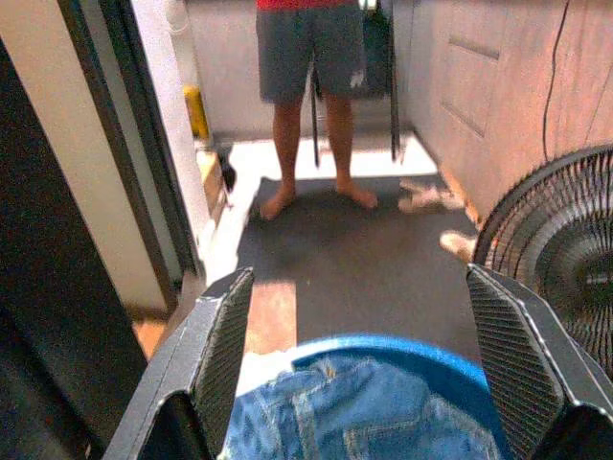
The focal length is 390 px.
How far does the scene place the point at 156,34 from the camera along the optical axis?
94.4 cm

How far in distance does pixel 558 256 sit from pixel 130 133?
0.874 meters

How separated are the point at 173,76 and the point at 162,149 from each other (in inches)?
8.64

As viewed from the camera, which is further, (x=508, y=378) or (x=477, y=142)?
(x=477, y=142)

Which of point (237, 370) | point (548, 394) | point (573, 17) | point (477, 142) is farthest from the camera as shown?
point (477, 142)

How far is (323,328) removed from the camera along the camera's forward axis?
103.0 cm

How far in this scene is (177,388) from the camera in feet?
0.224

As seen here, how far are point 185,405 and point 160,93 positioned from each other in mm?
1018

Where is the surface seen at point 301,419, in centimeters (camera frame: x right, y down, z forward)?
(-0.7, 15.0, 30.8)

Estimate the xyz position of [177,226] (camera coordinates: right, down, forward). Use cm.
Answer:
(-35.8, -0.4, 106.1)

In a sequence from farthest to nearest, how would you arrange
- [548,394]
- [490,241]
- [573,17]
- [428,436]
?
[573,17] > [490,241] > [428,436] > [548,394]

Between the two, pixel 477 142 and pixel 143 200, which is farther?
pixel 477 142

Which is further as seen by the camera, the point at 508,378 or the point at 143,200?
the point at 143,200

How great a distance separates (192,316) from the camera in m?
0.085

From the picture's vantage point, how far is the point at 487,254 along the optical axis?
52.5 centimetres

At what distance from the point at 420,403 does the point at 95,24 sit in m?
0.910

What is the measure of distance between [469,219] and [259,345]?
88.4 centimetres

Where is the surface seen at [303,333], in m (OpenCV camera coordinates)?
(-0.018, 0.272, 1.020)

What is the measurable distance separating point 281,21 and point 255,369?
1.115m

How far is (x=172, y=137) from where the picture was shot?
1014mm

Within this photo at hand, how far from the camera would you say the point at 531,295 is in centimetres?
8.9

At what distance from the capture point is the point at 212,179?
1397 millimetres

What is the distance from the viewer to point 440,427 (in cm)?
32.8
